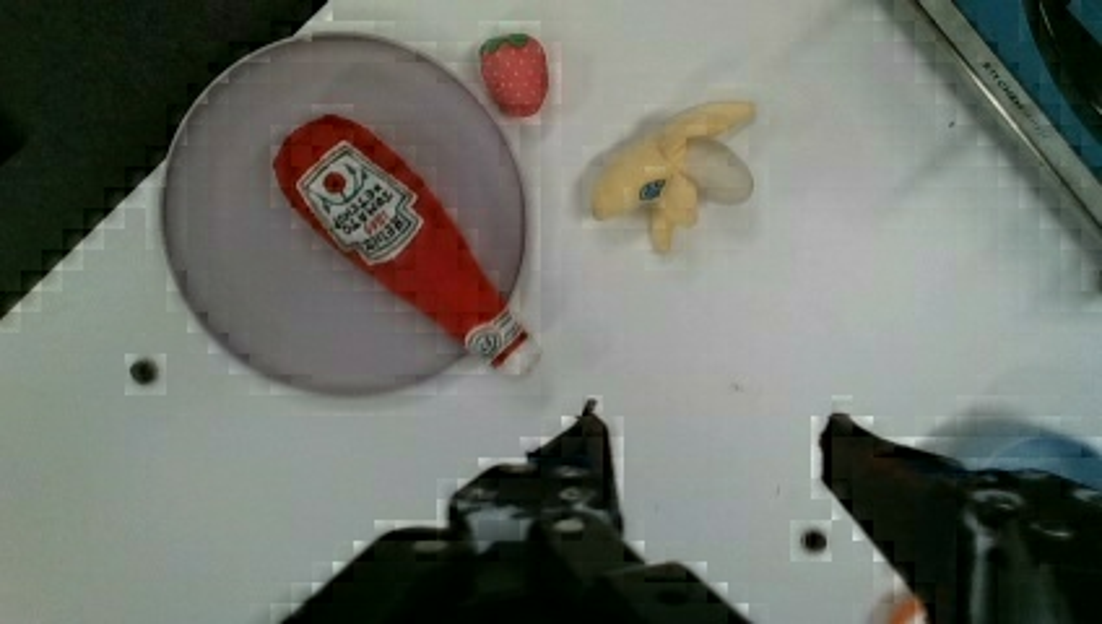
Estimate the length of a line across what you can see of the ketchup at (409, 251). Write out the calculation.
Actual size ≈ 5.9 cm
Opposite edges: (381, 282), (446, 211)
Size in the image = √((446 − 381)² + (282 − 211)²) = 96 px
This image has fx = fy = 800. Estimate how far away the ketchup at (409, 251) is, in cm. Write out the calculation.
Distance from the camera = focal length × actual size ÷ size in the image = 800 × 5.9 ÷ 96 = 49.2 cm
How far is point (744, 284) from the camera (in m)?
0.561
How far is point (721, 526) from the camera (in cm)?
55.9
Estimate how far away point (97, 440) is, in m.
0.543
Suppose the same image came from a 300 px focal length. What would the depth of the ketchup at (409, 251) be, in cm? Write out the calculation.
Distance from the camera = focal length × actual size ÷ size in the image = 300 × 5.9 ÷ 96 = 18.4 cm
